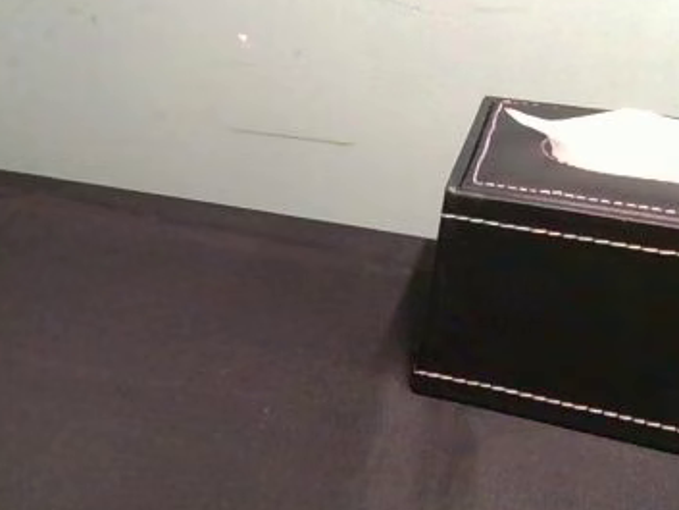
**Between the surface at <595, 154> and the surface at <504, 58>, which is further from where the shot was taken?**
the surface at <504, 58>

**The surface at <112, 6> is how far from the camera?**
73.2 cm

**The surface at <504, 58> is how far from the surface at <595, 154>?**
36.9 cm

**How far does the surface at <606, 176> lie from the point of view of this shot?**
31.0 cm

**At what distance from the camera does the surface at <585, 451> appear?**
31.2 cm

